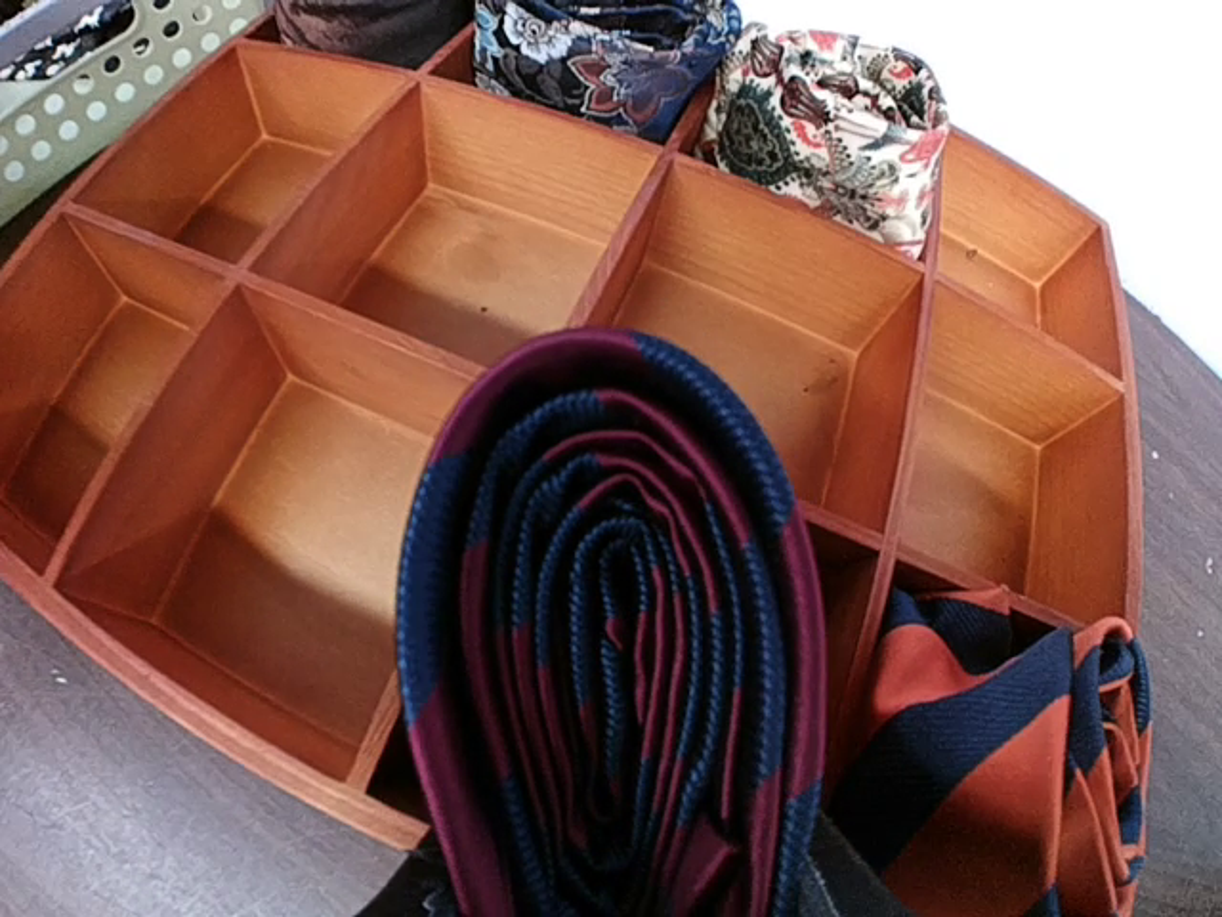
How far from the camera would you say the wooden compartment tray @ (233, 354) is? 14.9 cm.
